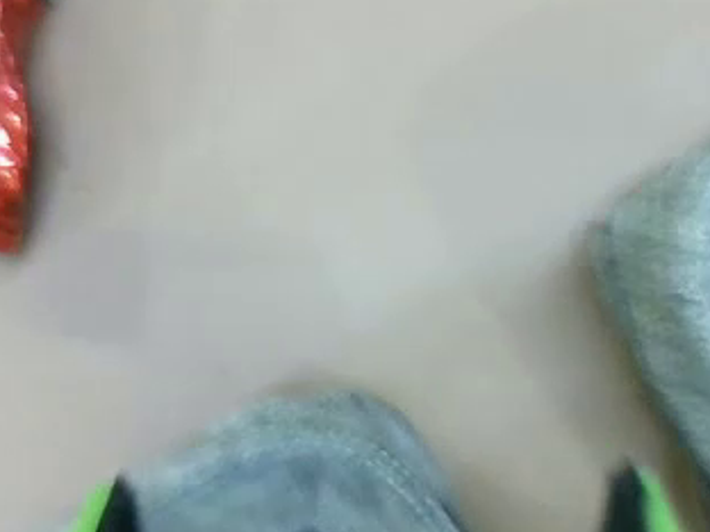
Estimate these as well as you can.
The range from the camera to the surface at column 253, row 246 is 256 mm.
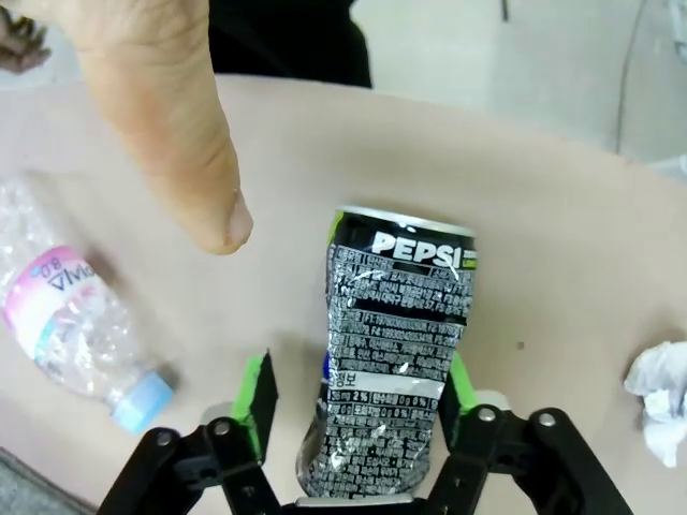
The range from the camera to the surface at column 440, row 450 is 167 mm.
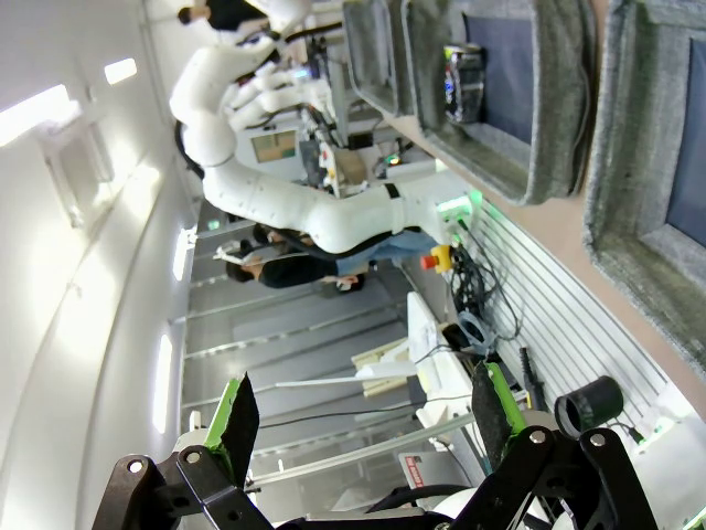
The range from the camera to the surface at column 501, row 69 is 445 mm.
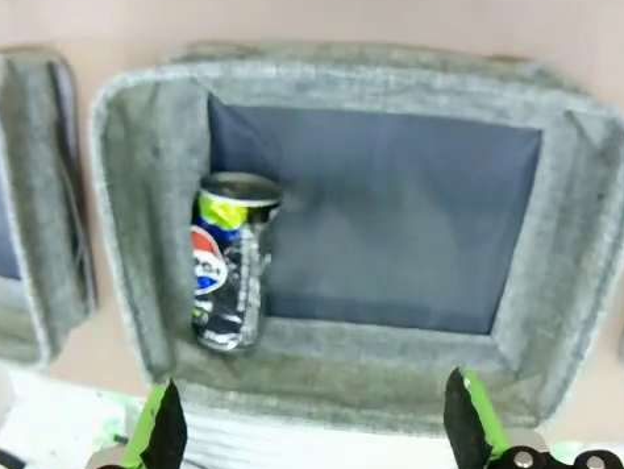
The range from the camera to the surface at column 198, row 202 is 274 mm.
